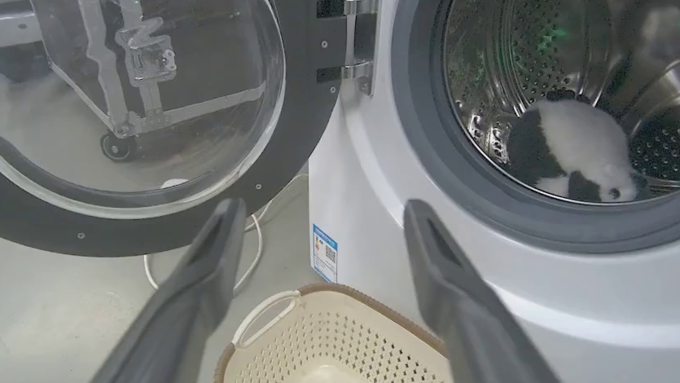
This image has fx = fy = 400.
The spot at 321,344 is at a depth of 24 inches.
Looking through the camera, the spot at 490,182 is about 19 inches away.
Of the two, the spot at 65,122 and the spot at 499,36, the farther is the spot at 499,36.
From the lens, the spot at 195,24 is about 13 inches away.
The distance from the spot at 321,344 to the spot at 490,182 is 14 inches.
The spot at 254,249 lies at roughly 34 inches from the camera.
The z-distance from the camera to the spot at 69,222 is 16 inches.
